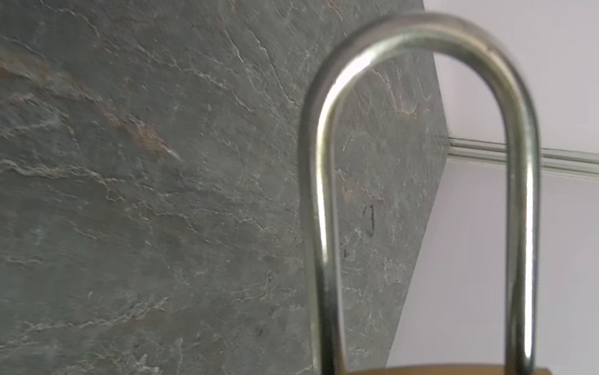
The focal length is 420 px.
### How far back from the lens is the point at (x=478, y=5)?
577 mm

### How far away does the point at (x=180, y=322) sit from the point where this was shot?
301 mm

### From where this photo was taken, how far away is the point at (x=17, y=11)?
212 mm

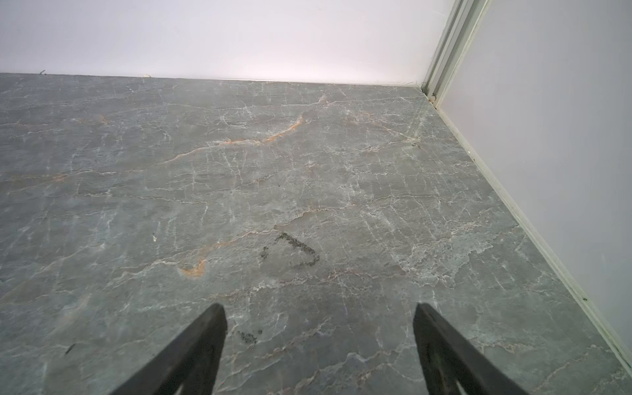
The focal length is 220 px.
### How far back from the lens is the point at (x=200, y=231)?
195 mm

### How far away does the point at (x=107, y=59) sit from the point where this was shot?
356 mm

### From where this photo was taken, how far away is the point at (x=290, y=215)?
212 mm

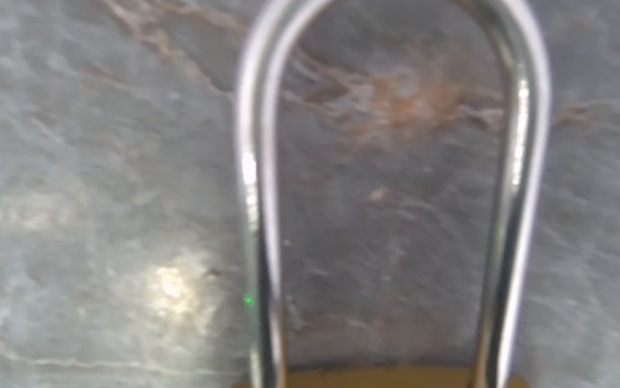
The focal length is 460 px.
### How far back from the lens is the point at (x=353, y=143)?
79 mm

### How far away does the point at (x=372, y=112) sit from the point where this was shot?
77 mm

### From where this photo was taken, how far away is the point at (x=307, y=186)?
81 mm

